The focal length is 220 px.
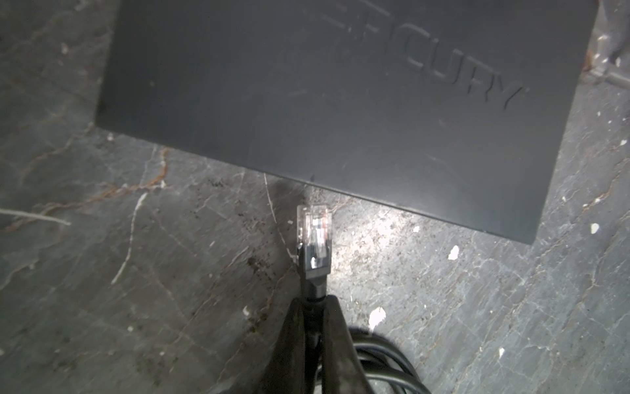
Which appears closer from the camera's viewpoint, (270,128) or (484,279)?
(270,128)

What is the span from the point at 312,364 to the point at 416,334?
0.254 feet

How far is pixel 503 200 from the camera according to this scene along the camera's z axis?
0.290 ft

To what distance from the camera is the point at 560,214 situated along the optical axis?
0.134 m

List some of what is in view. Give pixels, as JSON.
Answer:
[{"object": "black cable", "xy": [315, 290]}, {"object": "clear plug", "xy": [315, 235]}]

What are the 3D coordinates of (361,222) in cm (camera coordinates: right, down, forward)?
(2.2, 1.5, 10.1)

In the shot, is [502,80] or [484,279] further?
[484,279]

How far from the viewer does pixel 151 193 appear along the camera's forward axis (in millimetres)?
80

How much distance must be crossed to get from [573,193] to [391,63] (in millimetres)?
154

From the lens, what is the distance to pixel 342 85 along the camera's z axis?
0.224 ft

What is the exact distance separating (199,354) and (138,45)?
101mm

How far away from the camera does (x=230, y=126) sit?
0.062m

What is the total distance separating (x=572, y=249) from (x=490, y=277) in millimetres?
68

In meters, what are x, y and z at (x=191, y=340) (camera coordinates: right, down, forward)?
(-0.048, 0.057, 0.087)

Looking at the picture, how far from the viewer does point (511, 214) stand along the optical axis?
90 mm

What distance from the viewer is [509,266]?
12.7 cm

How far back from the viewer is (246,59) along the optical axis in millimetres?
61

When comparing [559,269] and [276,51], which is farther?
[559,269]
